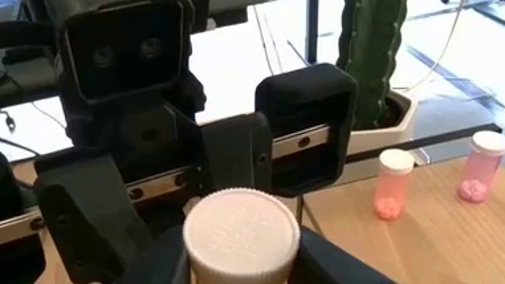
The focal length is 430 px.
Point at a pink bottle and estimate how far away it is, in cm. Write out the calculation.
Position in the image: (491, 143)
Edges: (470, 202), (493, 132)
Span in the image = sqrt((493 - 470)**2 + (202 - 132)**2) = 74 px
Physical span ~ 6.5 cm
Distance from the camera = focal length * physical span / span in the image = 430 * 6.5 / 74 = 37.8 cm
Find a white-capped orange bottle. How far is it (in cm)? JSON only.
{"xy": [240, 227], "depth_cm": 9.7}
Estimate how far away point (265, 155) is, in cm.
16.5
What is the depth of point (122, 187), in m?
0.15
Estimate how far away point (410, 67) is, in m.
2.55
